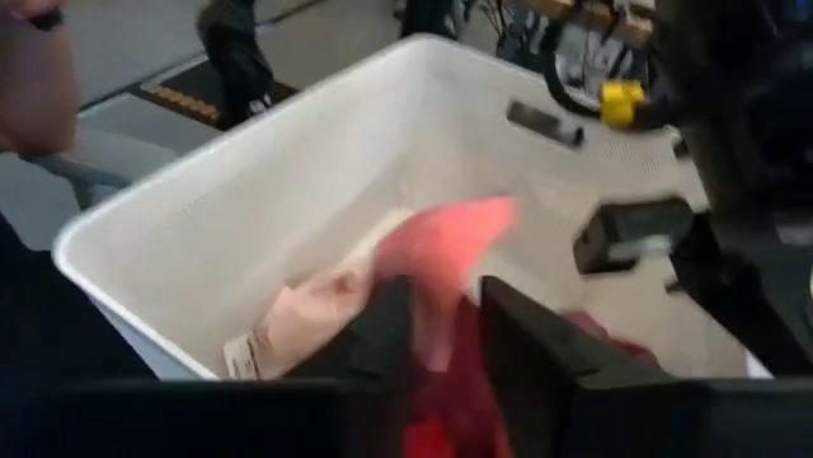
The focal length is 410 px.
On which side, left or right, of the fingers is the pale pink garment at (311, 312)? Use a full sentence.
Relative to the end effector, the pale pink garment at (311, 312) falls on the left.

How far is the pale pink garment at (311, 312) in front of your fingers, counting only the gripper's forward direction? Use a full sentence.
Depth-wise, along the approach, the pale pink garment at (311, 312) lies in front of the fingers by 7.7 inches.

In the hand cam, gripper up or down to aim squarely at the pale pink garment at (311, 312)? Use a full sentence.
To point right at the pale pink garment at (311, 312), the image-frame shift for the gripper is down.

